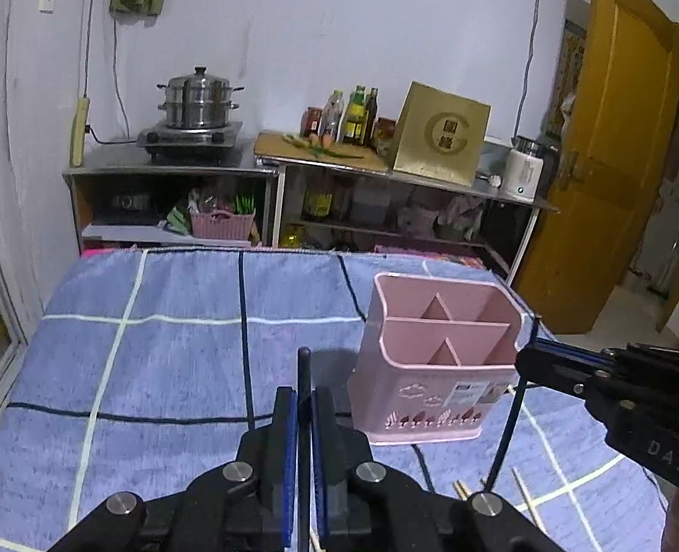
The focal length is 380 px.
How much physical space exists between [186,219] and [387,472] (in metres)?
1.296

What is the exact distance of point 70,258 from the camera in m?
1.106

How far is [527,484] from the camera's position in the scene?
1.045ft

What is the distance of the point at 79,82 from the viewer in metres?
0.912

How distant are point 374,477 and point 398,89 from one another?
167.6 centimetres

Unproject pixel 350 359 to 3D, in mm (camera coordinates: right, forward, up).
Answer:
(14, 444, -100)

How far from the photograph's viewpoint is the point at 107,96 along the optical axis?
1148 mm

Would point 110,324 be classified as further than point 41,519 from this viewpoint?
Yes

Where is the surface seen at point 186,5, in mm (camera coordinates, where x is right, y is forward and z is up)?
(-596, 1161, 1142)

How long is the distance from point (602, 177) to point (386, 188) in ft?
3.452

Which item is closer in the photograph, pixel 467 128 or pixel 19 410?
pixel 19 410

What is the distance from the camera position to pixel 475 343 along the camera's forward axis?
35.6cm

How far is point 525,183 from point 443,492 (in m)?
1.287

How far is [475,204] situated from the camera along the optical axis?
5.044 ft

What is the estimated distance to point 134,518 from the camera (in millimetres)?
56

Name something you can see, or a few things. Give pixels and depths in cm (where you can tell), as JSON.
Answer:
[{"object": "metal shelf", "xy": [176, 166], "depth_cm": 106.4}, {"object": "pink utensil holder", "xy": [432, 349], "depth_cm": 34.9}, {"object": "black chopstick", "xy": [304, 458]}, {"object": "cloth", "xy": [163, 362], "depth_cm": 38.1}]

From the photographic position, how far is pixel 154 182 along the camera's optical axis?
4.019 feet
